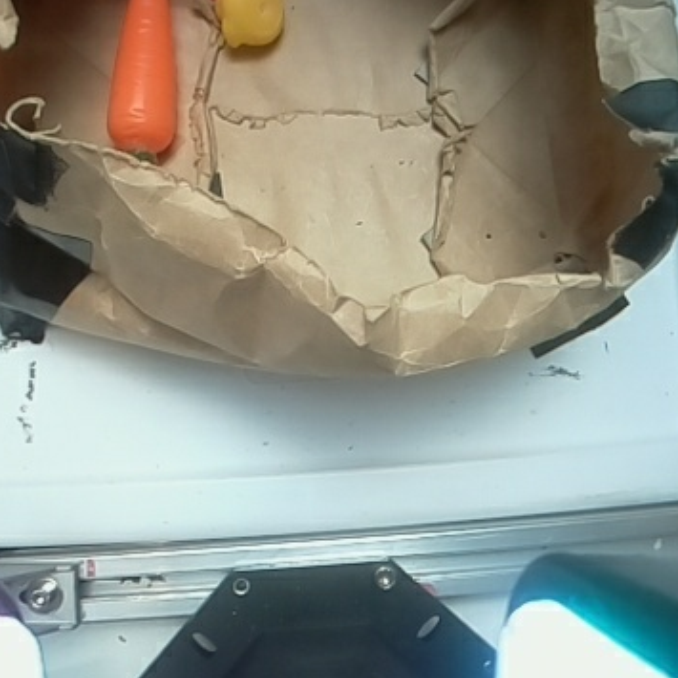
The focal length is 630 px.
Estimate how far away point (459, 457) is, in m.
0.280
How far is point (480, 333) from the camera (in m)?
0.191
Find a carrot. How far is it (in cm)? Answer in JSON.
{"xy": [140, 54], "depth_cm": 26.2}
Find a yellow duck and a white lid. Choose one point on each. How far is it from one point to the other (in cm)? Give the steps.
Yellow duck: pixel (251, 10), depth ≈ 26.8 cm
White lid: pixel (243, 442), depth ≈ 28.1 cm
Gap in the image plane ≈ 18.9 cm
Depth gap = 28.1 - 26.8 = 1.3 cm
Distance = √(gap in the image plane² + depth gap²) = √(18.9² + 1.3²) = 18.9 cm
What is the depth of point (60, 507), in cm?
28.1
